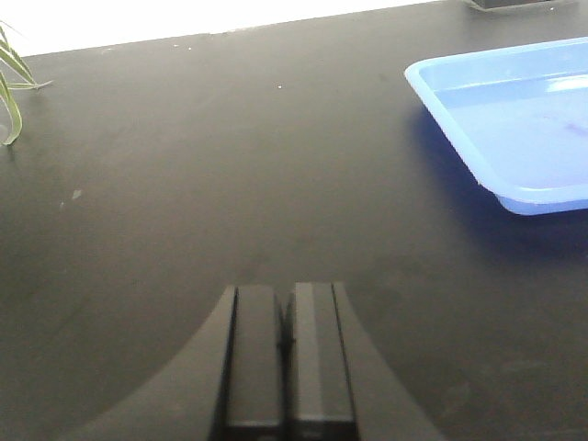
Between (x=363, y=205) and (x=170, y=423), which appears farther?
(x=363, y=205)

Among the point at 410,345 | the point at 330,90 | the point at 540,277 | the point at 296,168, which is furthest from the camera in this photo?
the point at 330,90

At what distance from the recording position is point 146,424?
64 millimetres

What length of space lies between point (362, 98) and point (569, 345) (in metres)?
0.327

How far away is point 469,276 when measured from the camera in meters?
0.275

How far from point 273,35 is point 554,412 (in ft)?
2.131

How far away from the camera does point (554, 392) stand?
213 millimetres

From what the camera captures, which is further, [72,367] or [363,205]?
[363,205]

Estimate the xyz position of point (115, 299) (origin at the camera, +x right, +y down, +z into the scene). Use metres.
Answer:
(-0.112, 0.065, 0.296)

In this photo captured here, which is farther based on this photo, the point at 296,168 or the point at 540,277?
the point at 296,168

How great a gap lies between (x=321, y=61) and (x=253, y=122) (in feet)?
0.593

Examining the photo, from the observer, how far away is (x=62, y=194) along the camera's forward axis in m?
0.411

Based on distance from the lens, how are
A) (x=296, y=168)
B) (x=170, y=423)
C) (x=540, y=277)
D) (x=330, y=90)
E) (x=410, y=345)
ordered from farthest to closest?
(x=330, y=90) > (x=296, y=168) > (x=540, y=277) > (x=410, y=345) > (x=170, y=423)

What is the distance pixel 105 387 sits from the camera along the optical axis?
24.4 centimetres

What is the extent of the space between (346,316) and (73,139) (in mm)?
487

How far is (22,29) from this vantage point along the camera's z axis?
78.7 centimetres

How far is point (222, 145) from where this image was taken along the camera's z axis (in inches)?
17.64

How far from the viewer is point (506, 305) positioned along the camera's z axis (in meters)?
0.255

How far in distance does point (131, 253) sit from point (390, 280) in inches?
7.34

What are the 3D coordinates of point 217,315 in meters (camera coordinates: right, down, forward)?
(-0.015, 0.025, 0.099)

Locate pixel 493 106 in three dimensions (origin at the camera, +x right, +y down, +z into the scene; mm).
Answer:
(201, -93, 437)

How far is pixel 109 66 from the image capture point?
69.6cm

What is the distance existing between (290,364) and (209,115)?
0.453 meters
